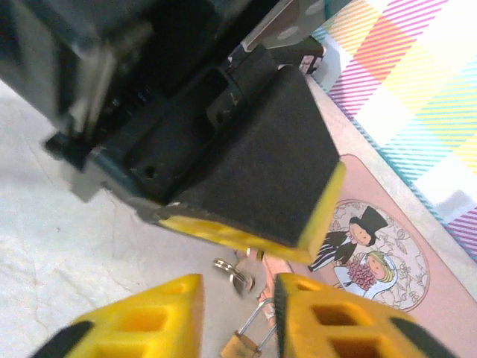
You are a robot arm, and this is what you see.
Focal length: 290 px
[request] To reach the brass padlock at (242,345), how far do I go left or right, up or down, forward or back (centimetres)? Answer in a sentence.
[reply] Travel 0.5cm to the right, 17.3cm down and 9.9cm forward.
[request] If I want the jaws centered on the black block at (246,149) vertically in the wrist view, how far up or down do I go (centimetres)? Answer in a sentence.
[reply] It's 4.6cm up.
[request] how far forward along the gripper's axis is the pink tin at (387,283) relative to the finger tips
In centimetres, please. Tell me briefly.
[reply] The pink tin at (387,283): 13.2cm.
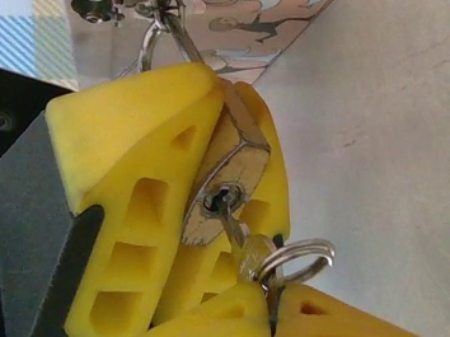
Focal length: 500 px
[request] To reach the brass padlock at (233,177), how far do I go left or right, up or down, forward or back (centimetres)? Answer in a sentence.
[reply] Travel 0.8cm to the left, 1.6cm up and 2.3cm forward.
[request] how far forward along the gripper's axis is the thin key at (244,240) relative to the finger tips
In centimetres, please. Tell me briefly.
[reply] The thin key at (244,240): 1.9cm.
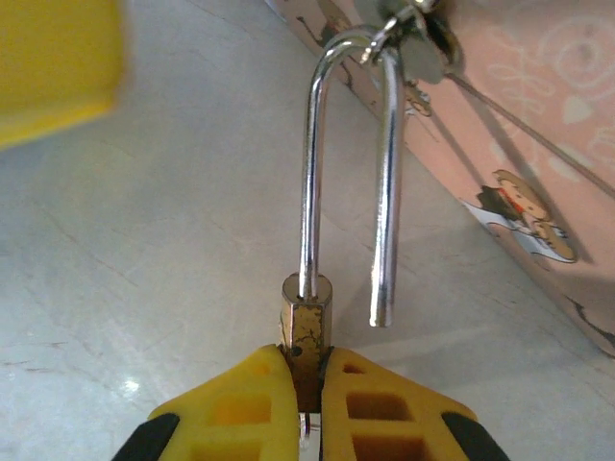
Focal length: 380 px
[request] To reach the padlock at (306,311), how far do I go left or right, up or down, forward or back (centimetres)? Answer in a sentence.
[reply] Travel 0.1cm to the left, 1.9cm up and 0.0cm back.
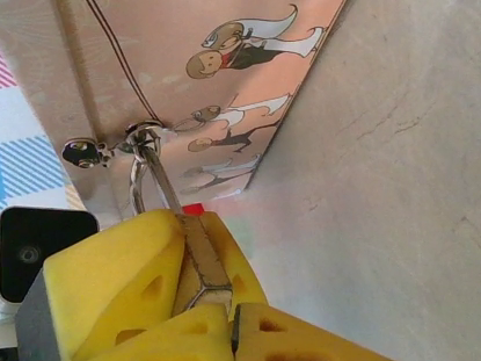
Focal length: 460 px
[request] To reach the key at (206,293), how far do I go left or right, up or down, forward or back (centimetres)? Answer in a sentence.
[reply] Travel 0.6cm to the left, 0.1cm up and 0.9cm forward.
